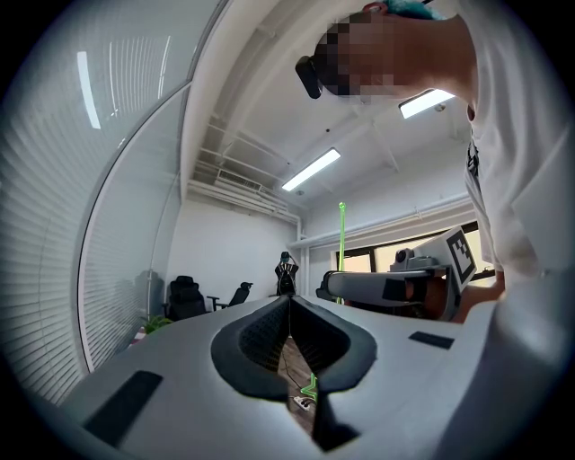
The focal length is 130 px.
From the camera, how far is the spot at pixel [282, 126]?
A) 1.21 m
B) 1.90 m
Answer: B
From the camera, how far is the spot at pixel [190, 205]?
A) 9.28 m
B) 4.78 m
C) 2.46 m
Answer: C
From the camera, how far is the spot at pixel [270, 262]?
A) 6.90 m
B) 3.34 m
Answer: B
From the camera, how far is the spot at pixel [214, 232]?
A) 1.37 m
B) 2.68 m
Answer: B
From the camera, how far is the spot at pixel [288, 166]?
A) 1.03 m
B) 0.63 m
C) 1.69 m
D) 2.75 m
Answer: D
